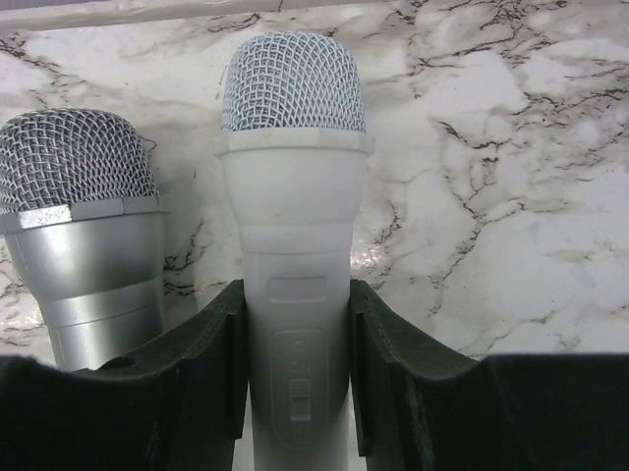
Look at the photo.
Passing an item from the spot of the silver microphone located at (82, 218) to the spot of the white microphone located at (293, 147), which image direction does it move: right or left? right
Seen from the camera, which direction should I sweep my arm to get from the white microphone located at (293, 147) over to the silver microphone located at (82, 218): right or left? left
